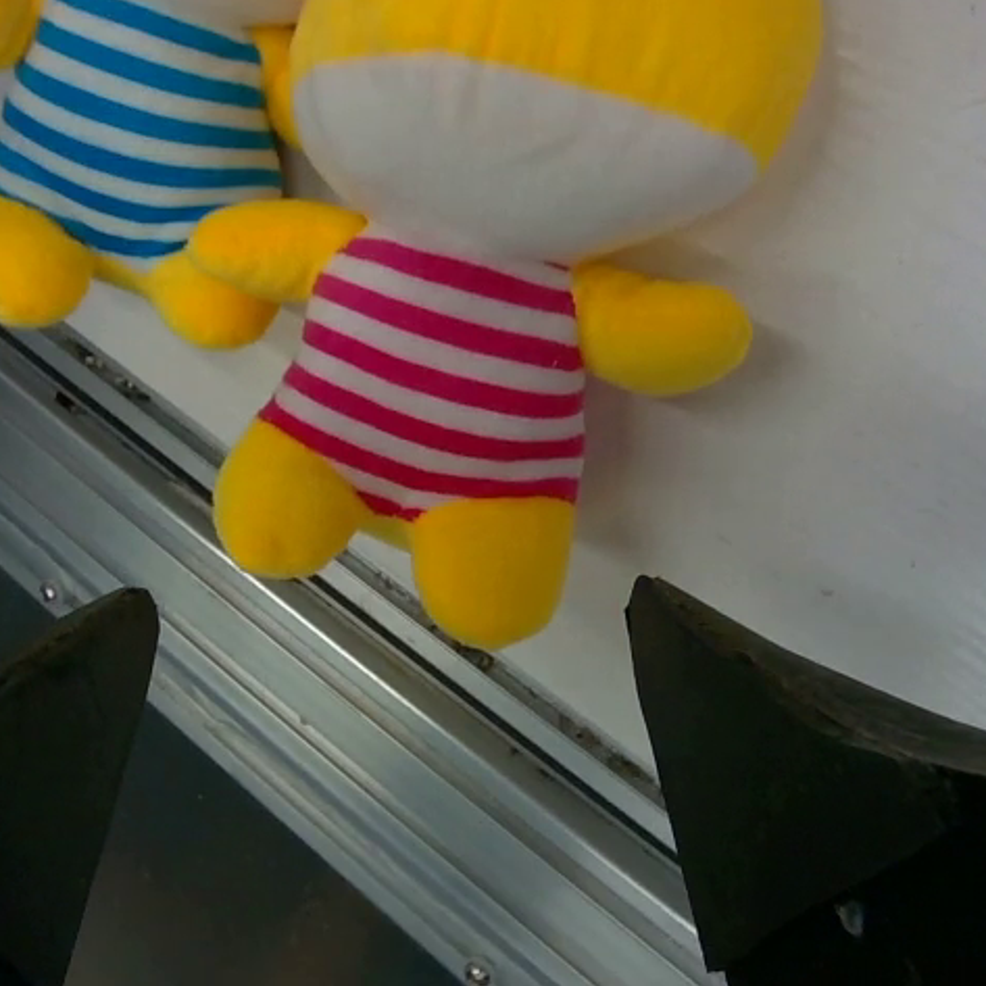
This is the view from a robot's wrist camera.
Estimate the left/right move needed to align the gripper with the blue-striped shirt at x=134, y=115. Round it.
7 cm to the left
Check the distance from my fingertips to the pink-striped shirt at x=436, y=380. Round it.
roughly 6 cm
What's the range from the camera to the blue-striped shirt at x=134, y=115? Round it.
roughly 22 cm
